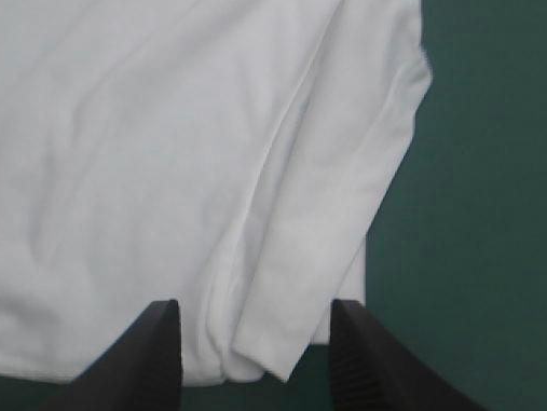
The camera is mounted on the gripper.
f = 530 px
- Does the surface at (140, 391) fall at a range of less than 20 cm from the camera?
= yes
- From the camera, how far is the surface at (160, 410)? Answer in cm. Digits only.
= 10.0
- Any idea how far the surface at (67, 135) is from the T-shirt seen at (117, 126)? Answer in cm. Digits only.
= 2.8
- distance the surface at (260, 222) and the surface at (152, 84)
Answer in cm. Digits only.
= 9.9
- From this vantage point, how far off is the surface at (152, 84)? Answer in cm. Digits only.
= 29.0
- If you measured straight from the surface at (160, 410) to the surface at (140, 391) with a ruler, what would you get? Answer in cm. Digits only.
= 1.7
